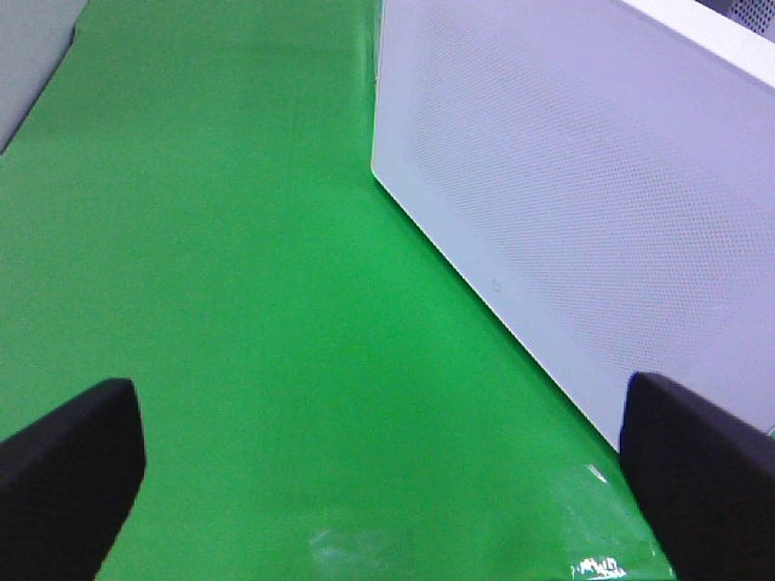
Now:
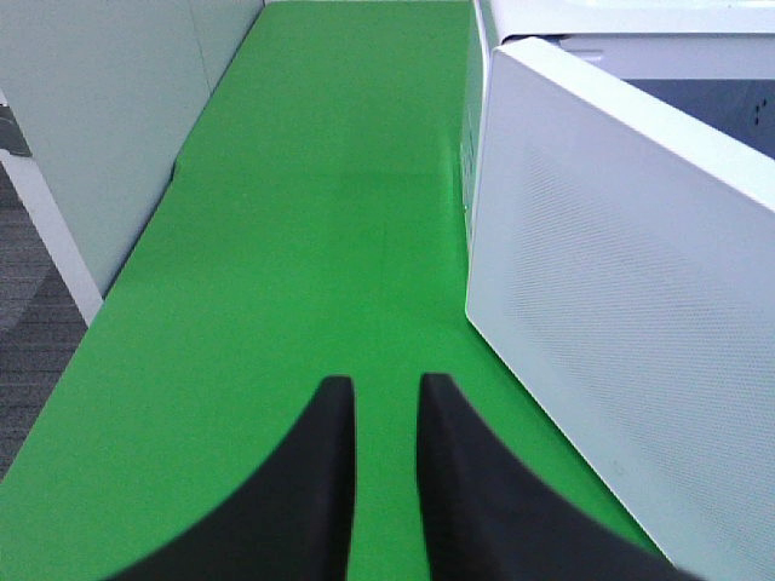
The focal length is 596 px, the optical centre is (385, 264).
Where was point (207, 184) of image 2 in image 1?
[110, 49]
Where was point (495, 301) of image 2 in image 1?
[397, 152]
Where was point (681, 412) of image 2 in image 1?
[544, 218]
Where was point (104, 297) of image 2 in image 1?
[2, 153]
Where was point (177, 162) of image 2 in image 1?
[77, 25]
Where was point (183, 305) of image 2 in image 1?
[88, 161]
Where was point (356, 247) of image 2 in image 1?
[267, 113]
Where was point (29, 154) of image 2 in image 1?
out of view
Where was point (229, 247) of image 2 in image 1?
[135, 109]
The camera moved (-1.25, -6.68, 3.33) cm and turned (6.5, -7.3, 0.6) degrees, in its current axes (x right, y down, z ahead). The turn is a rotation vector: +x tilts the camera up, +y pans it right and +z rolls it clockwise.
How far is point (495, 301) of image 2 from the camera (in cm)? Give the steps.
In image 1: (397, 152)
Lens distortion: small
Without the rotation = (397, 152) rotated by (-6.5, 7.3, -0.6) degrees = (472, 220)
Parallax in y = 220 − 301 = -81 px
Pixels from centre = 220 − 264 = -44 px
Depth = (focal length × move down − pixels from centre × move ahead) / parallax = (596 × (-6.68) − (-44) × 3.33) / (-81) = (-3981.28 − (-146.52)) / (-81) = -3834.76 / (-81) = 47.3 cm
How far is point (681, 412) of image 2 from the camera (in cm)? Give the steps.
In image 1: (544, 218)
Lens distortion: small
Without the rotation = (544, 218) rotated by (-6.5, 7.3, -0.6) degrees = (628, 283)
Parallax in y = 283 − 412 = -129 px
Pixels from centre = 283 − 264 = 19 px
Depth = (focal length × move down − pixels from centre × move ahead) / parallax = (596 × (-6.68) − 19 × 3.33) / (-129) = (-3981.28 − 63.27) / (-129) = -4044.55 / (-129) = 31.4 cm
